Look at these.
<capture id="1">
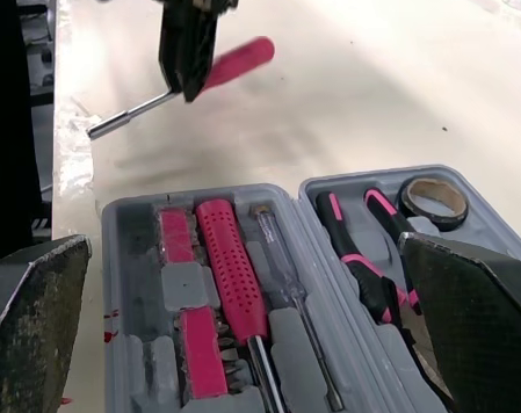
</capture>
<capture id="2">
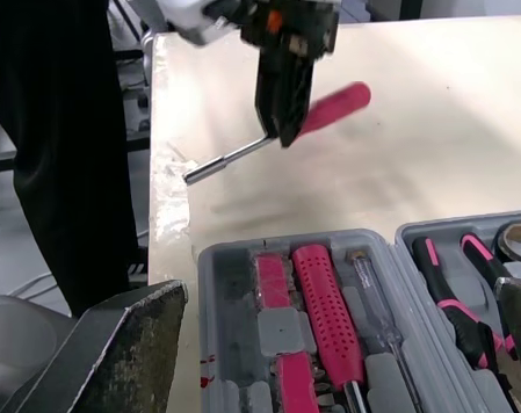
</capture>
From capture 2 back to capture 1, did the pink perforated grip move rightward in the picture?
no
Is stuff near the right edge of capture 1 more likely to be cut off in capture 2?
yes
